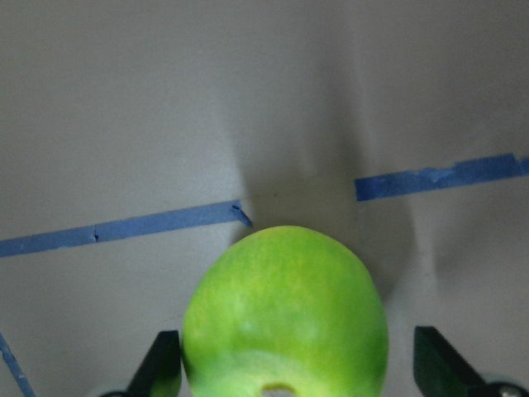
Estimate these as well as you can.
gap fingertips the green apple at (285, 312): 2 in
